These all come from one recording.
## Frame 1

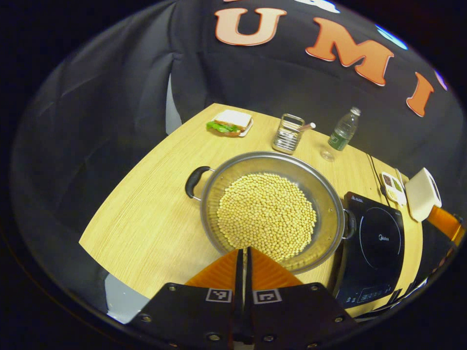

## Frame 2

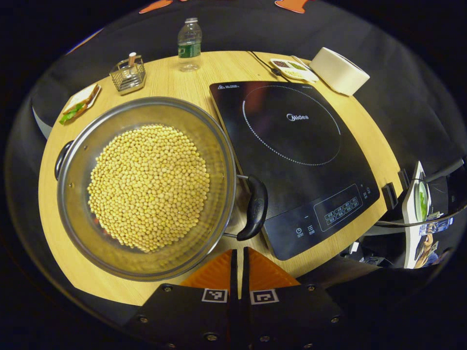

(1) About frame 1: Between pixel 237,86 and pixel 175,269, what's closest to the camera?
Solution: Pixel 175,269
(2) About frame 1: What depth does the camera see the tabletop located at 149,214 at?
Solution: 278 millimeters
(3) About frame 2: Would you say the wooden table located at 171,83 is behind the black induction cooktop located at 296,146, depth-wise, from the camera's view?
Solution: Yes
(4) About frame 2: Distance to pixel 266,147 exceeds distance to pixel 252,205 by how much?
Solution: 42 millimeters
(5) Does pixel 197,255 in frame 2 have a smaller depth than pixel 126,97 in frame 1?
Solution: Yes
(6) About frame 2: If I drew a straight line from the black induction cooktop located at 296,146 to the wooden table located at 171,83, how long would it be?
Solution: 320 millimeters
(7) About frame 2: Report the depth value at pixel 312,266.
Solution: 191 millimeters
